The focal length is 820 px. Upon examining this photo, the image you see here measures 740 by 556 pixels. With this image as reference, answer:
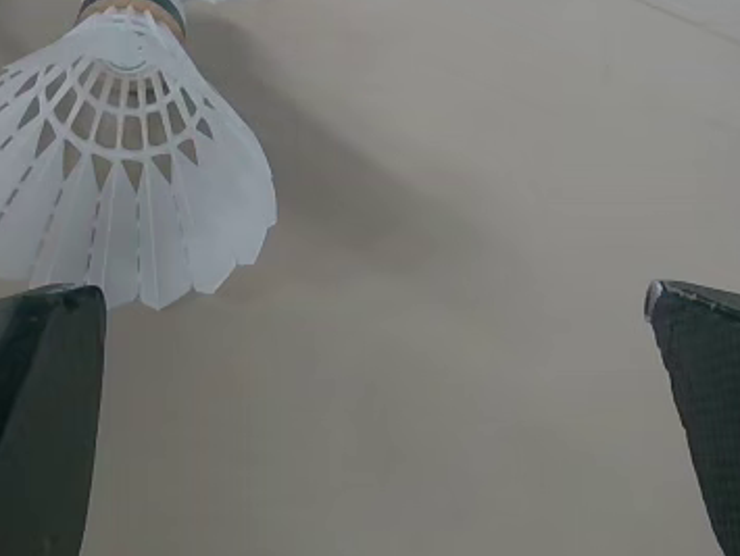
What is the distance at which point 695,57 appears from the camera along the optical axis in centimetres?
22.3

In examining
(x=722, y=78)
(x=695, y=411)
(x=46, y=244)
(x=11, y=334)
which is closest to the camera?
(x=11, y=334)

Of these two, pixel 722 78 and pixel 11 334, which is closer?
pixel 11 334

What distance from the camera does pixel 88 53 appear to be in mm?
162

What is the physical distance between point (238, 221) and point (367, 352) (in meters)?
0.038

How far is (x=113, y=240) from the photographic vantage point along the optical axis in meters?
0.164

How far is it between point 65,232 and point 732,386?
125 mm

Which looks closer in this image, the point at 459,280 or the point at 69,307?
the point at 69,307

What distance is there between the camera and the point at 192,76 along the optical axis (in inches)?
6.57

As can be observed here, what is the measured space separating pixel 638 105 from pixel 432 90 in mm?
53

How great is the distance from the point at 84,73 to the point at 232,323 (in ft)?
0.196

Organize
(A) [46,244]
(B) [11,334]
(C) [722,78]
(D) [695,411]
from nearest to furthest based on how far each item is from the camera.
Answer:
(B) [11,334] < (D) [695,411] < (A) [46,244] < (C) [722,78]

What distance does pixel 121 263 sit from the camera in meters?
0.165

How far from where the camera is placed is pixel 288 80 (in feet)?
0.660

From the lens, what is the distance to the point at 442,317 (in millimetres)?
175

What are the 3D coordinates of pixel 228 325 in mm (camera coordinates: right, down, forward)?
(-29, 10, 169)

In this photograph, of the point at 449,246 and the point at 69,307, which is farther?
the point at 449,246

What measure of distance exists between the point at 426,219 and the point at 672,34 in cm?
9.5

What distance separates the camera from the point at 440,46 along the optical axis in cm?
21.2

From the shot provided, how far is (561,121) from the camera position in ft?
0.675

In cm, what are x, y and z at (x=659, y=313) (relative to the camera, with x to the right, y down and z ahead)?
(3.5, 0.4, 10.3)

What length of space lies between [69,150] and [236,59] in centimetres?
5.7

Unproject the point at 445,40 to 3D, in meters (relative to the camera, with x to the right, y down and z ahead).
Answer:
(0.020, -0.062, 0.213)
